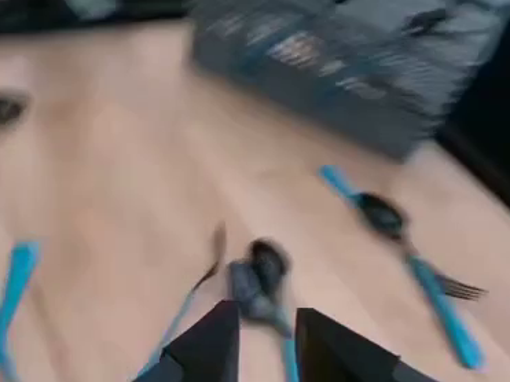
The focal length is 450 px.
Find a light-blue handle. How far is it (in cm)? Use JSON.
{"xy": [465, 345], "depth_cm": 37.4}
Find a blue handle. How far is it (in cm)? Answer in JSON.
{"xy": [333, 176], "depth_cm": 48.3}
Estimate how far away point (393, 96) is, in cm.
48.2
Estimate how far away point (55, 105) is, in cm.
47.8
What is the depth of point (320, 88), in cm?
51.3
